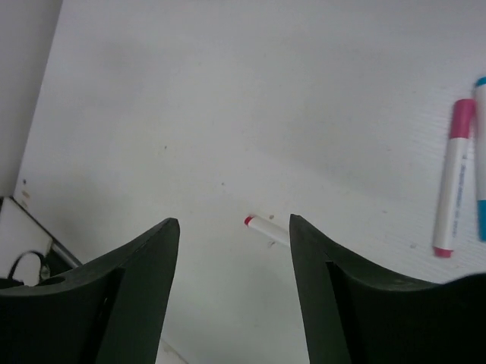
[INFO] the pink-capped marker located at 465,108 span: 12.4 cm
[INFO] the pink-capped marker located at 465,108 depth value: 22.8 cm
